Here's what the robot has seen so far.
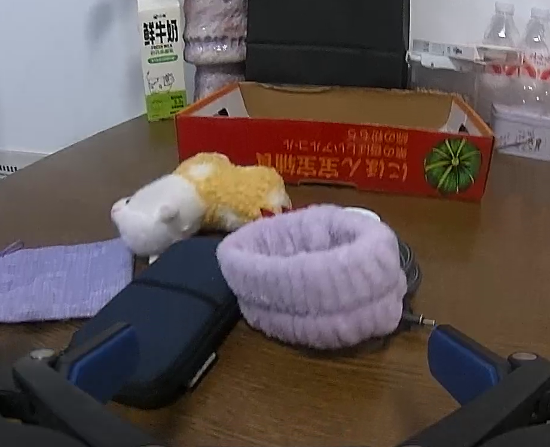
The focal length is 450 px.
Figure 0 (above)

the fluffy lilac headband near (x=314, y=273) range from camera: 0.201 m.
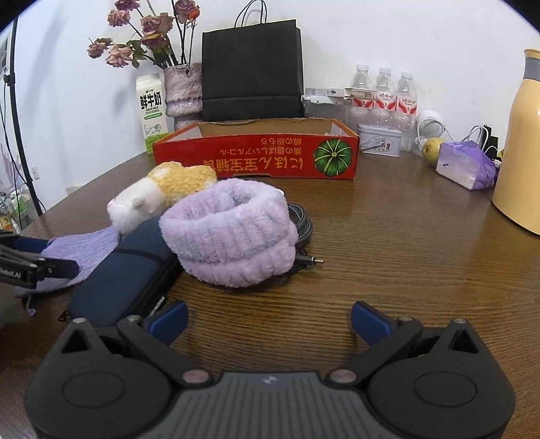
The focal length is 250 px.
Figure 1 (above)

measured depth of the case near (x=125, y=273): 0.164 m.
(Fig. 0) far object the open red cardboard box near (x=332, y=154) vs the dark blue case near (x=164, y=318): The open red cardboard box.
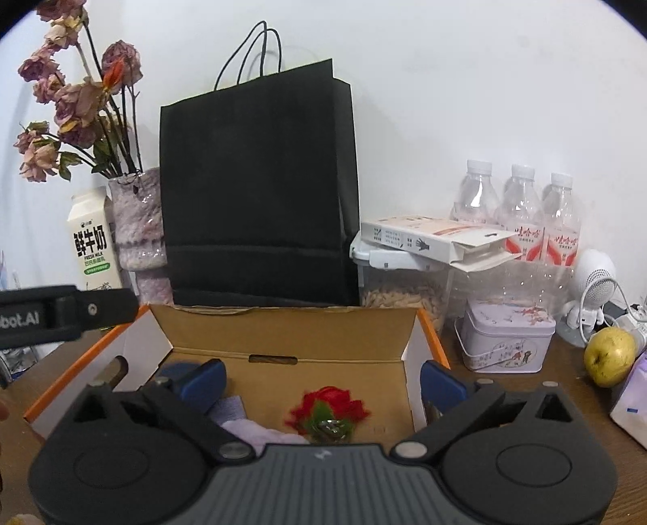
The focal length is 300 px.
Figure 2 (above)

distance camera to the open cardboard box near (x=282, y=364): 0.332 m.
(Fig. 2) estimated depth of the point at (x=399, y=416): 0.252 m.
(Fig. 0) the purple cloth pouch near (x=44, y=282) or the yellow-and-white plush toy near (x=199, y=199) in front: The purple cloth pouch.
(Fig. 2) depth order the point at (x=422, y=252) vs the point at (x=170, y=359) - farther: The point at (x=170, y=359).
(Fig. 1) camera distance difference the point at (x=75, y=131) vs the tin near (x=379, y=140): 0.298 m.
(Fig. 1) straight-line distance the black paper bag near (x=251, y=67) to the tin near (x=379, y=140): 0.348 m.
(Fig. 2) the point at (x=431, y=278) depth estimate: 0.300 m.
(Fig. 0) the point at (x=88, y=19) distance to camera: 0.888 m.
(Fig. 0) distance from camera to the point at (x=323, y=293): 0.202 m.
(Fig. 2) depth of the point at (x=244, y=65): 0.346 m.
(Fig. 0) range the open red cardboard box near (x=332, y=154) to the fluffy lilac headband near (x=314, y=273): 0.249 m.
